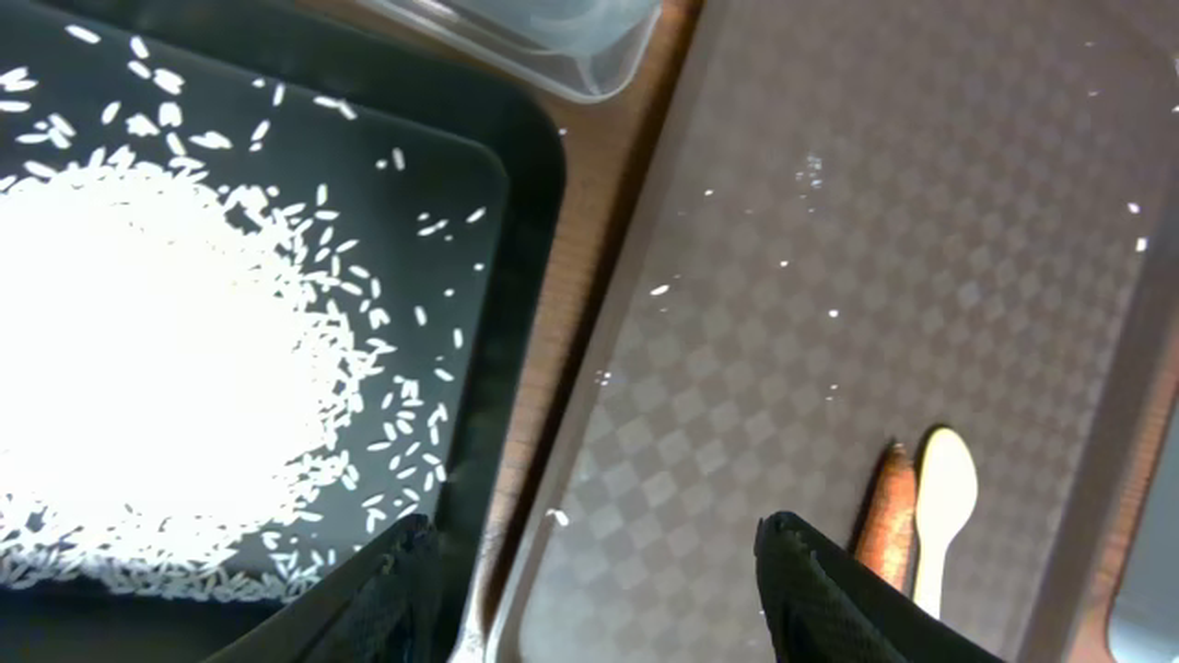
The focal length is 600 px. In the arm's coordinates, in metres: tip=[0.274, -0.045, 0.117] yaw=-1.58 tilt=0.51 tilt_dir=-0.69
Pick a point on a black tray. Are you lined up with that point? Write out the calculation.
Black tray: at (431, 104)
Where the gripper would land: (485, 417)
Offset right in the picture ≈ -0.015 m
Offset up in the picture ≈ 0.099 m
Picture right, in the arm's axes = (cos(yaw), sin(yaw)) = (cos(-1.58), sin(-1.58)) = (-0.009, -1.000)
Picture up, in the arm's axes = (-sin(yaw), cos(yaw)) = (1.000, -0.009)
Move = offset right * picture right + offset up * picture up = -0.015 * (-0.009, -1.000) + 0.099 * (1.000, -0.009) = (0.099, 0.014) m
Goal = tip + move = (0.274, -0.045) + (0.099, 0.014) = (0.373, -0.031) m
Distance to move = sqrt(0.099^2 + 0.014^2) = 0.100 m
Lined up (within 0.02 m)? 0.100 >= 0.02, so no
